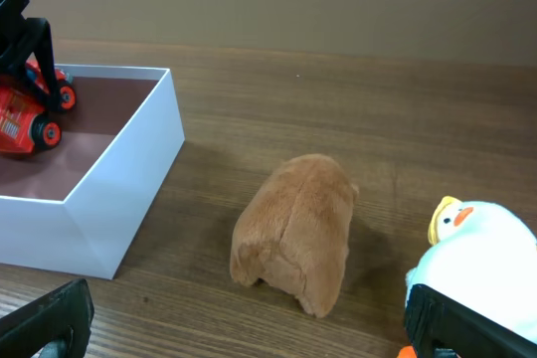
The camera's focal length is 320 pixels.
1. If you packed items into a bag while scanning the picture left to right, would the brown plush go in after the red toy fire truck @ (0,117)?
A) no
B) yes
B
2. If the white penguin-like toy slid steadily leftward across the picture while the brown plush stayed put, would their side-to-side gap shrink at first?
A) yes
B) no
A
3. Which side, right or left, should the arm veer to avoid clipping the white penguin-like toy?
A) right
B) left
B
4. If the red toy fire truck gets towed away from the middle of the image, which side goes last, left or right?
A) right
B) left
A
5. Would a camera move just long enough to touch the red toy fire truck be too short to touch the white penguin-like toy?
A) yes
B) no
B
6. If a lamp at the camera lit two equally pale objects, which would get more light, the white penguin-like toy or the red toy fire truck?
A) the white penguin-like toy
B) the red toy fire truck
A
